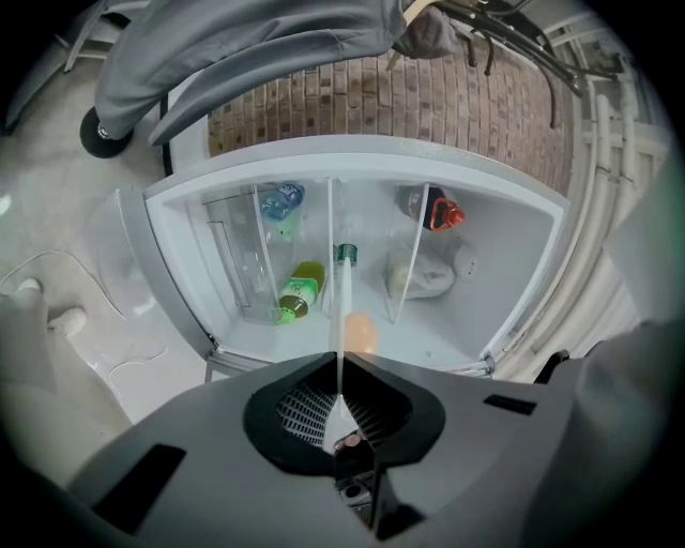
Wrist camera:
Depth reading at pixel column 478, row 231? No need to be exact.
36 cm.
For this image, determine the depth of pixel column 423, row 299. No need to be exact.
59 cm.
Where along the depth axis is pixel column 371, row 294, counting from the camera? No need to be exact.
62 cm.
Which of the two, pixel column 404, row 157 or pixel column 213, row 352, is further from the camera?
Pixel column 213, row 352.
